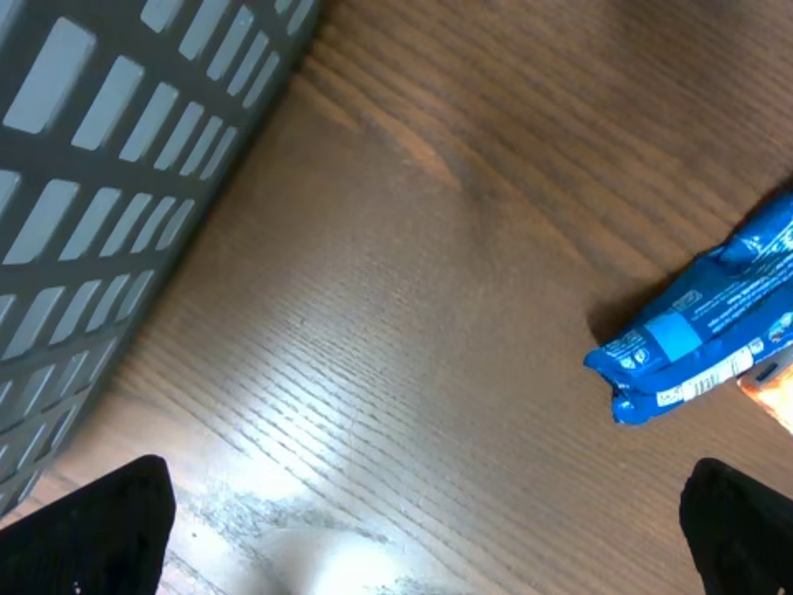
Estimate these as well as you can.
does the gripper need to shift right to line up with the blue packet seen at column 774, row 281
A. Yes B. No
A
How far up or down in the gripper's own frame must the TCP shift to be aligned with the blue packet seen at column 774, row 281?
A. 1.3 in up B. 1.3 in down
B
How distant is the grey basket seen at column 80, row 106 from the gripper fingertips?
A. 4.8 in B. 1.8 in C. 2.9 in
A
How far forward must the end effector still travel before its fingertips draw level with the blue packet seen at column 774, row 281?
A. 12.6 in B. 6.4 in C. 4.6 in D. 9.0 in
B
